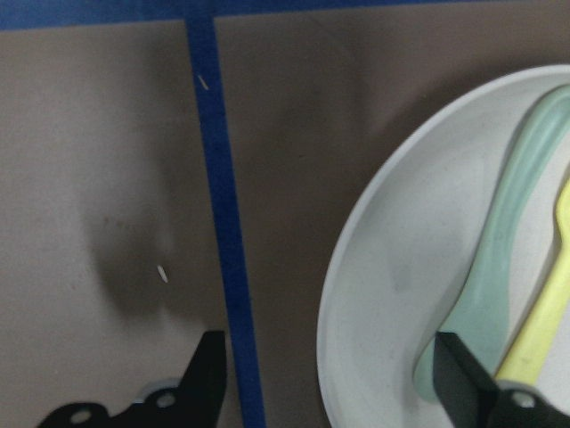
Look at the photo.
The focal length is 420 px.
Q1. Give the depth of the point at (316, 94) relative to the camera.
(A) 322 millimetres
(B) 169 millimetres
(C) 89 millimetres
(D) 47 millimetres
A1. B

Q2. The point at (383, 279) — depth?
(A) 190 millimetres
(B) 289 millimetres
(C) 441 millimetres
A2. A

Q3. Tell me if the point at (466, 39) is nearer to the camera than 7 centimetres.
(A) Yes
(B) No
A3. B

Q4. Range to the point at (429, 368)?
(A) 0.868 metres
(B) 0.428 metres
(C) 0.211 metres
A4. C

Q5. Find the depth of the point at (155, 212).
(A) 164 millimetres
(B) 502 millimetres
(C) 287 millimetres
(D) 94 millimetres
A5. A

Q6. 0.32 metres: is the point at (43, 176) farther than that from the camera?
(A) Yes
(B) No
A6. B

